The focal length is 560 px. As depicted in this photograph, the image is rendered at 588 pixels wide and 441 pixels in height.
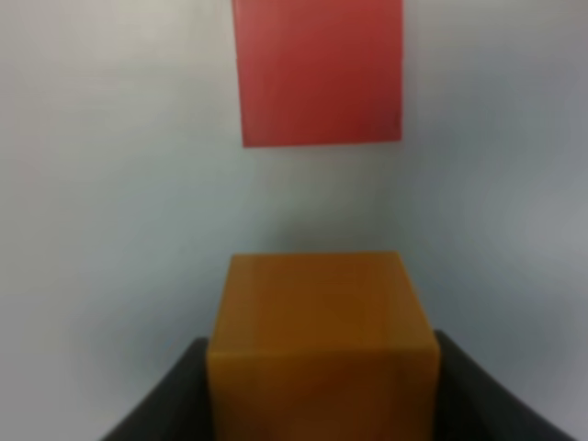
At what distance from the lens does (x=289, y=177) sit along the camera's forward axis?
197 millimetres

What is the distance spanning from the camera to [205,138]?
0.190 meters

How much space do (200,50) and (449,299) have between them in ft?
0.423

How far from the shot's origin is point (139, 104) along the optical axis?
186mm

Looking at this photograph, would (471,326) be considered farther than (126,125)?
Yes

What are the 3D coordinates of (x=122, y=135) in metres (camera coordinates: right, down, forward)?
(-0.058, -0.029, 0.188)

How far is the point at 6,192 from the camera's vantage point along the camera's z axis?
18.9 cm

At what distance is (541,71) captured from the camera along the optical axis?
199 mm

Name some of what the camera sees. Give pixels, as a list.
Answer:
- cube [322,332]

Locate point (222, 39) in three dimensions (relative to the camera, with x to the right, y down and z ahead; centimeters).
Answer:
(-2.4, -5.9, 18.3)

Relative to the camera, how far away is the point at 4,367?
0.668ft

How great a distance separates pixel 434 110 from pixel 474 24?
31mm

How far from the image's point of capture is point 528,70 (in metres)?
0.199

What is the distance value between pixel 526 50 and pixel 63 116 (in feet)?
0.520

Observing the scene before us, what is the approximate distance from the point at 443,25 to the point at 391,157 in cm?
4.7

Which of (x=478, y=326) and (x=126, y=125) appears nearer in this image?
(x=126, y=125)

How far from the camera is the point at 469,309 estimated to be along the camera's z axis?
0.718 ft
